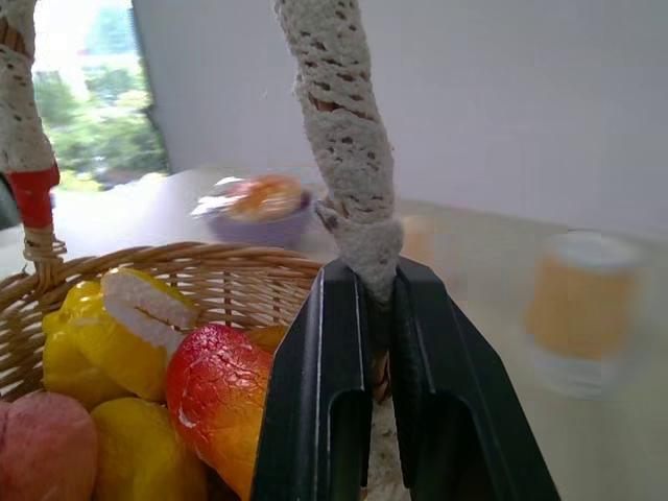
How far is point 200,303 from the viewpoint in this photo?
0.860 ft

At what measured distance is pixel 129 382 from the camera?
0.650ft

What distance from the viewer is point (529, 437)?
0.189 feet

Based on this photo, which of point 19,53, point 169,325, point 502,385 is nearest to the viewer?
point 502,385

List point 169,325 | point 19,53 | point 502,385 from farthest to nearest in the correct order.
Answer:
1. point 169,325
2. point 19,53
3. point 502,385

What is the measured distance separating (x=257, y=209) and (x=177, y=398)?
1.016 ft

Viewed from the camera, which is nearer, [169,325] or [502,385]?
[502,385]

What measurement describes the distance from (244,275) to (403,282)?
19.1 centimetres

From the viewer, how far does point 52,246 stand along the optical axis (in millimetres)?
225

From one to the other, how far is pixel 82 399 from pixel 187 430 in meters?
0.062

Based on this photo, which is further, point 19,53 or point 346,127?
point 19,53

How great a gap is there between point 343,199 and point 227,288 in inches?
7.67

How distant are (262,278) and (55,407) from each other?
4.87 inches

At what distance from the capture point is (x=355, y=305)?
71 millimetres

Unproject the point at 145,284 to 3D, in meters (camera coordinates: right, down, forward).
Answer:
(-0.096, 0.018, 0.216)

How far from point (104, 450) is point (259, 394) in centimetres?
7.4

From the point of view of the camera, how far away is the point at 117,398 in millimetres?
199

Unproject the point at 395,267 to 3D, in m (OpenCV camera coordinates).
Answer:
(0.013, 0.004, 0.082)

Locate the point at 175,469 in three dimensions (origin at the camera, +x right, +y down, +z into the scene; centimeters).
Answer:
(-6.5, 9.3, 17.3)

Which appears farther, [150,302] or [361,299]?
[150,302]

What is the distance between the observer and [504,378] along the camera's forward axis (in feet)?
0.208

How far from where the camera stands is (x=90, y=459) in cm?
16.5

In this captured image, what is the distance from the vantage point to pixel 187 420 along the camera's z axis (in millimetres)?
172
